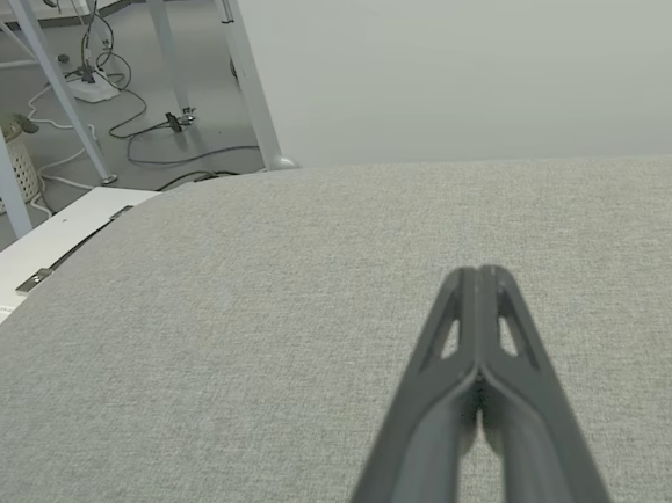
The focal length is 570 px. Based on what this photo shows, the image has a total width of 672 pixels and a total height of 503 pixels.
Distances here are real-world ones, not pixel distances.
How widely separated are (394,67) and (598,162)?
31.8cm

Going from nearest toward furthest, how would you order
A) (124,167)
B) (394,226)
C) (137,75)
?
(394,226)
(124,167)
(137,75)

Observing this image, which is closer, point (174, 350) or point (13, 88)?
point (174, 350)

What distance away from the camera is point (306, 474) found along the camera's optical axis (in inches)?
9.88

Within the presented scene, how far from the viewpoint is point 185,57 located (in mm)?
2207

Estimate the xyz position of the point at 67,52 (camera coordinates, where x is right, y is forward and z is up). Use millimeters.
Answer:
(-1054, 2499, 803)

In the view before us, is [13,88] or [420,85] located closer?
[420,85]

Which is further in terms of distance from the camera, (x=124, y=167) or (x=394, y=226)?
(x=124, y=167)

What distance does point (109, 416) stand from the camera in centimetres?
31.1

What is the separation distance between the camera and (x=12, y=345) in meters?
0.395

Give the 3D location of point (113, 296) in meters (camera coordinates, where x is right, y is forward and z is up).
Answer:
(-0.142, 0.406, -0.029)

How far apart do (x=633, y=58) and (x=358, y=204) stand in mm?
382

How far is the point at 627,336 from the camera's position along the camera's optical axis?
0.258 metres

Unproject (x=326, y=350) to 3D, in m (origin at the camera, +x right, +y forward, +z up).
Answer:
(-0.004, 0.306, -0.052)

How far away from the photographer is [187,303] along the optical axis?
373mm

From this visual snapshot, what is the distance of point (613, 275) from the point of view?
0.966 feet

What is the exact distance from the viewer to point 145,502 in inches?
10.38

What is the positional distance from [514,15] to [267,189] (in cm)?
33.3

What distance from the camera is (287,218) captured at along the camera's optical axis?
1.420 feet

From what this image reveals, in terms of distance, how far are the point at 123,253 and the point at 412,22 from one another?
1.280 feet

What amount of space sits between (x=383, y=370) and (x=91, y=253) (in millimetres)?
293

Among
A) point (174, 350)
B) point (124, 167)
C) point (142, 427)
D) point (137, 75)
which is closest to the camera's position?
point (142, 427)

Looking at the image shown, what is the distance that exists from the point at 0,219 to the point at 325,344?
1.359 metres
